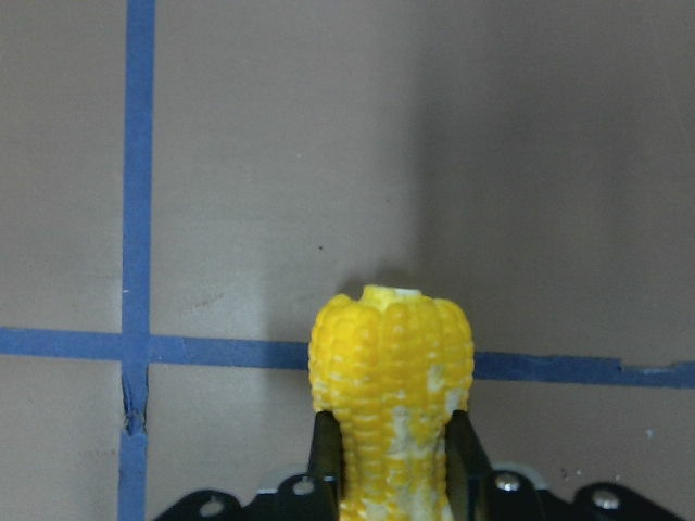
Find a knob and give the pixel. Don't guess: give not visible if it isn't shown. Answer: not visible
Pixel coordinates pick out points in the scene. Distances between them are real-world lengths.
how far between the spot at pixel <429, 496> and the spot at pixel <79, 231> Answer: Around 5.8 inches.
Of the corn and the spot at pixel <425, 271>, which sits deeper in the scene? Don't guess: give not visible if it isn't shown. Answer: The more distant is the spot at pixel <425, 271>.
